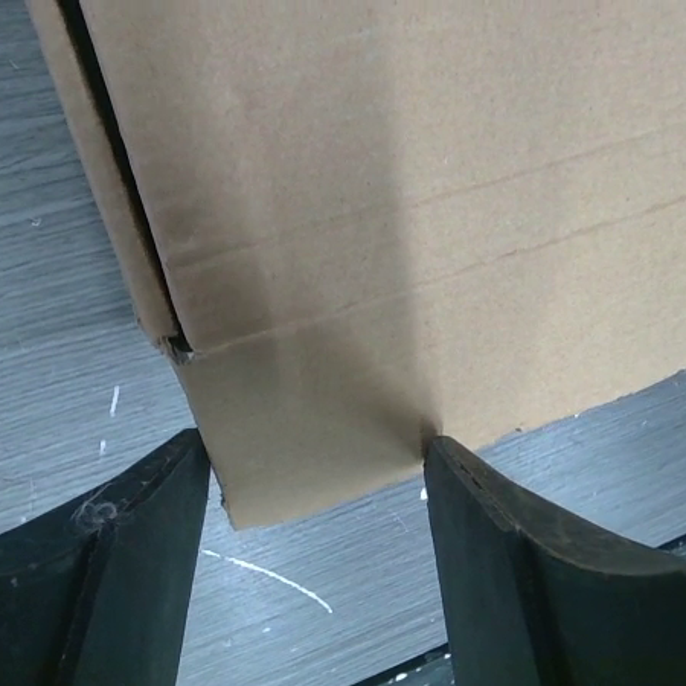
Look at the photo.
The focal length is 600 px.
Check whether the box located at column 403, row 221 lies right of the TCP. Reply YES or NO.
YES.
